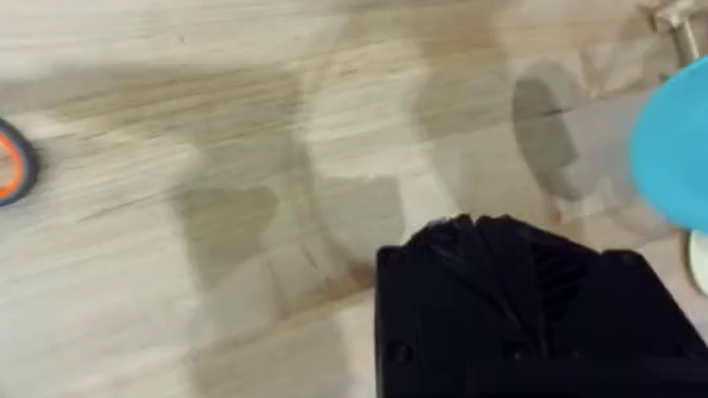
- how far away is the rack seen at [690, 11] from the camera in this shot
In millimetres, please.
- 395 mm
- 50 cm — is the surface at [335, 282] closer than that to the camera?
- yes
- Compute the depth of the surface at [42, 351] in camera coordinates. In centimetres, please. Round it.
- 26 cm
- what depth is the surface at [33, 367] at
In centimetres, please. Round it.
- 26 cm
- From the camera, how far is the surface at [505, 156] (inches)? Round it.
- 14 in
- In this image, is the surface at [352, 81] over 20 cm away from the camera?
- yes
